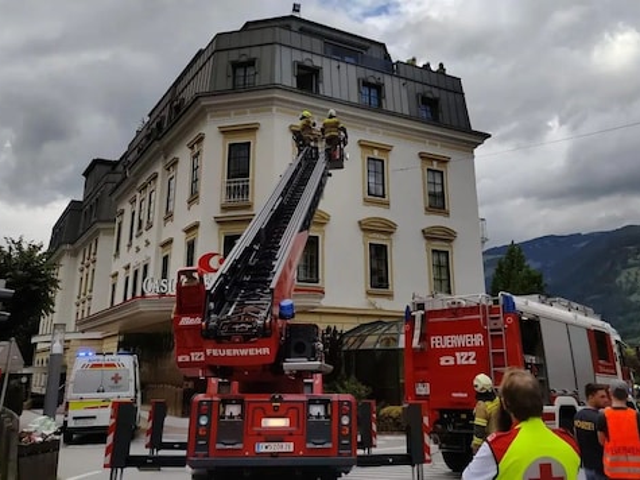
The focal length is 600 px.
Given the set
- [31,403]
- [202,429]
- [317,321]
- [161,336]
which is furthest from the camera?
[31,403]

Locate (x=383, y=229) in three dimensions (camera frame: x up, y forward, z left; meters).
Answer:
(0.43, 25.25, -2.69)

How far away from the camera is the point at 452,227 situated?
27.1 m

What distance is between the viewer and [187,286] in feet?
28.6

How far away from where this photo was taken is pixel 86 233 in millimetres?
43355

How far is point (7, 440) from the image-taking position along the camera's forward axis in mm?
8731

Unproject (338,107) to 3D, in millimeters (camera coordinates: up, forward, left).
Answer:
(5640, 25314, -805)

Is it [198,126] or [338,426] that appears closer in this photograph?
[338,426]

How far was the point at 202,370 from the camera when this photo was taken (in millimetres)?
8481

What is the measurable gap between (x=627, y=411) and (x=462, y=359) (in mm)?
5811

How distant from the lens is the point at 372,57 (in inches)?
1116

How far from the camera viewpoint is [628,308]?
73.8 meters

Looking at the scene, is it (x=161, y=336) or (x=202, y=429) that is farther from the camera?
(x=161, y=336)

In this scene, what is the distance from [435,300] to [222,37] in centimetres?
1808

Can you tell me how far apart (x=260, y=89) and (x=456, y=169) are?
10.1 m

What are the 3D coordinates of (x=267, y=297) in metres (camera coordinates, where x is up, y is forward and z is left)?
(-0.83, 8.74, 0.77)

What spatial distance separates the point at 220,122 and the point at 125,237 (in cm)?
1263

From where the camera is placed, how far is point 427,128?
2718 cm

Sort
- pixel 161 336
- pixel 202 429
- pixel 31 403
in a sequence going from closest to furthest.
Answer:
pixel 202 429 < pixel 161 336 < pixel 31 403

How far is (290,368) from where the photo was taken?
26.5ft

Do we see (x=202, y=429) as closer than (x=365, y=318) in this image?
Yes

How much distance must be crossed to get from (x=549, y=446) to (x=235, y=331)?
18.5 ft

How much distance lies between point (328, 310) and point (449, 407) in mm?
11887
